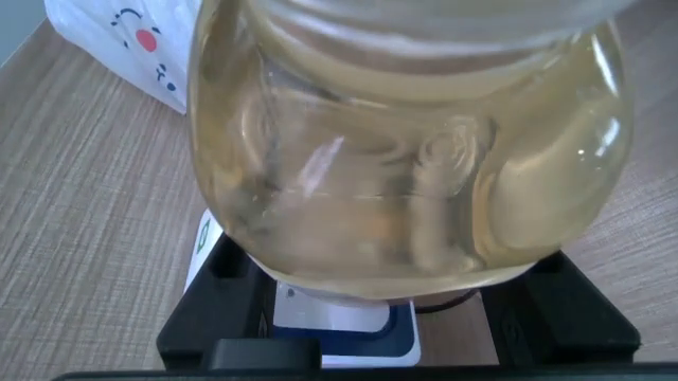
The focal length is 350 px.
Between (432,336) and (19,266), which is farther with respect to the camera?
(432,336)

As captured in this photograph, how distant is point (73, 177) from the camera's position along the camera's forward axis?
0.180 m

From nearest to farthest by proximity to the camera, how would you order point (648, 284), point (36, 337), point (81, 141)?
point (36, 337) < point (81, 141) < point (648, 284)

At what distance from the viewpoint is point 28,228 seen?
15.7cm

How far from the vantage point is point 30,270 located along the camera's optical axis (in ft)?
0.489

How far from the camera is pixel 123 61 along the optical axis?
23.1 centimetres

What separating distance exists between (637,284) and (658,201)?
0.066 meters

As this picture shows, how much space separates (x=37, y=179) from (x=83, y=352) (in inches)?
3.47

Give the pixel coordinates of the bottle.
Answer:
(408, 159)

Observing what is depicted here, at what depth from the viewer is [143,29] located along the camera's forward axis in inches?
8.84

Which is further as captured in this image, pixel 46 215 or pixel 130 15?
pixel 130 15

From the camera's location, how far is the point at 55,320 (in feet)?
0.476

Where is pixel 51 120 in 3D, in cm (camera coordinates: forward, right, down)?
(18.8, -15.7, -3.7)

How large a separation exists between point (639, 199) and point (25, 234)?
1.317 ft

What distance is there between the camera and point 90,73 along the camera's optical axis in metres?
0.216

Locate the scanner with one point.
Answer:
(350, 318)

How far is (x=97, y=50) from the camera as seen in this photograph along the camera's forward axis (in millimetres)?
229

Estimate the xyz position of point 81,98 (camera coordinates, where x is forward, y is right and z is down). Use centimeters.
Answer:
(20.4, -15.3, -5.3)

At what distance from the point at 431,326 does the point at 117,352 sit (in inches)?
7.86
